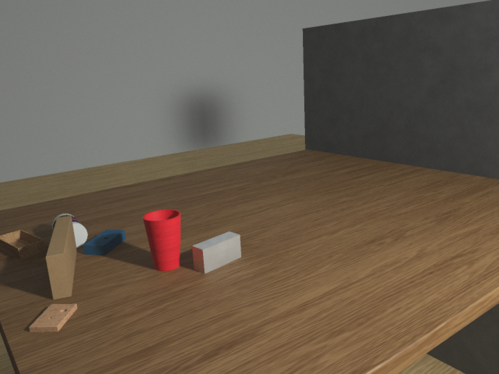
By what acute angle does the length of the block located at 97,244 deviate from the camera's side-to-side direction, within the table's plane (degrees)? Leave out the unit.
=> 77
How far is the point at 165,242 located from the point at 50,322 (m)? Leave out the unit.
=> 0.23
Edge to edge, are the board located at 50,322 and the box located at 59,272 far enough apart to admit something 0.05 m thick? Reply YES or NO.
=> NO
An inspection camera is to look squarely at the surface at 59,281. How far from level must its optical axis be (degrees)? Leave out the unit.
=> 0
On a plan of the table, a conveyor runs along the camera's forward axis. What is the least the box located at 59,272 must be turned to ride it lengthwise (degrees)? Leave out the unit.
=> 18
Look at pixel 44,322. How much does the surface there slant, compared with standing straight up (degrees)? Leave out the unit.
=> 90
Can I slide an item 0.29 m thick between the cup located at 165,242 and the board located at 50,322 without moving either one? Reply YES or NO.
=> NO
